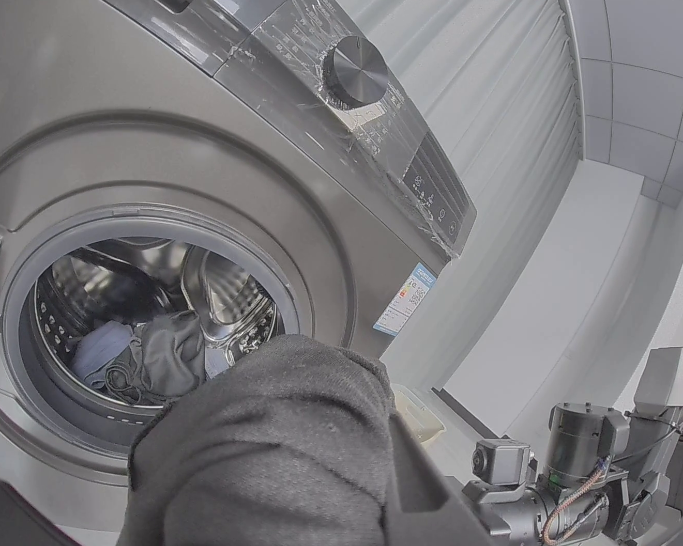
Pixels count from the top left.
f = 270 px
Tell me whether the spot at pixel (538, 283) is closer to the camera than the spot at pixel (338, 55). (yes/no)
no
Could you tell me how far apart the spot at pixel (268, 218) and the spot at pixel (501, 359) really are (inches)? Number only.
93.7
Need depth of the spot at pixel (243, 306) from the camera. Give it in inches. Number only.
24.3
the camera and the spot at pixel (180, 204) less than 10 inches apart? (yes/no)
yes
What's the spatial distance between the spot at pixel (538, 283) and the spot at pixel (338, 55) (inches)? Number only.
99.1
Which of the two, the spot at pixel (268, 218) or the spot at pixel (464, 144), is further from the camera?
spot at pixel (464, 144)
Give the depth of the spot at pixel (501, 359) relative to the camera. Give it in inches. Number only.
78.0
